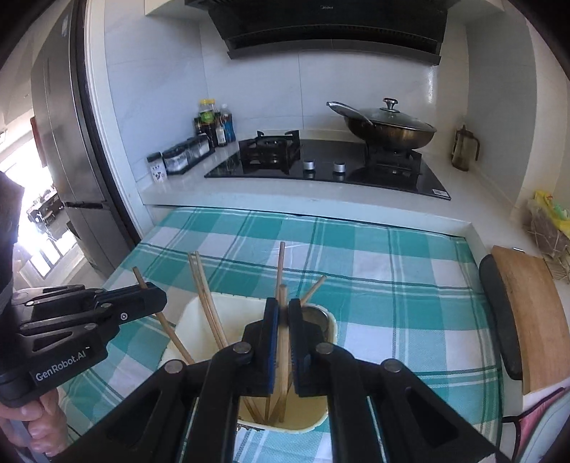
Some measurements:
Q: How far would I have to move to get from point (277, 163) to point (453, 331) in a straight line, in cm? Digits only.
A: 65.9
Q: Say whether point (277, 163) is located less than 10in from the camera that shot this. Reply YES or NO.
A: NO
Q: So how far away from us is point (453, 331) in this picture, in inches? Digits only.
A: 10.5
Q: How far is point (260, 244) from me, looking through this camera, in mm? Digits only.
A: 480
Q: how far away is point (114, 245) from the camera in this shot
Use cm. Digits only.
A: 86.7
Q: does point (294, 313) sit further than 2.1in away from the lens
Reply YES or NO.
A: YES
